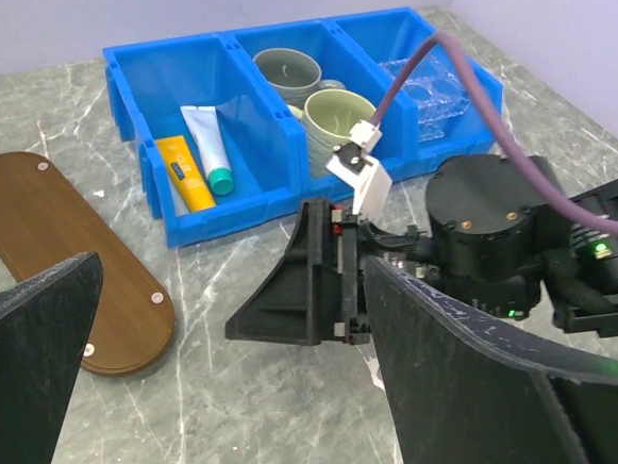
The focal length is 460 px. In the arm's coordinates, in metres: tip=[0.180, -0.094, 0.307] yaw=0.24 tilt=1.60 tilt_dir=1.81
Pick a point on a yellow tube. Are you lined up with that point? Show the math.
Yellow tube: at (183, 171)
Spot straight below the gripper: below the picture
Error right in the picture ≈ -0.043 m
Error up in the picture ≈ 0.306 m
Picture right, in the arm's axes = (cos(yaw), sin(yaw)) = (cos(0.24), sin(0.24)) = (0.971, 0.238)
Picture up, in the arm's axes = (-sin(yaw), cos(yaw)) = (-0.238, 0.971)
Move = error right × picture right + error up × picture up = -0.043 × (0.971, 0.238) + 0.306 × (-0.238, 0.971) = (-0.115, 0.287) m
New position = tip + move = (0.180, -0.094) + (-0.115, 0.287) = (0.065, 0.193) m
Distance to move = √((-0.115)² + 0.287²) = 0.309 m
Lined up (within 0.02 m)? 0.309 ≥ 0.02, so no
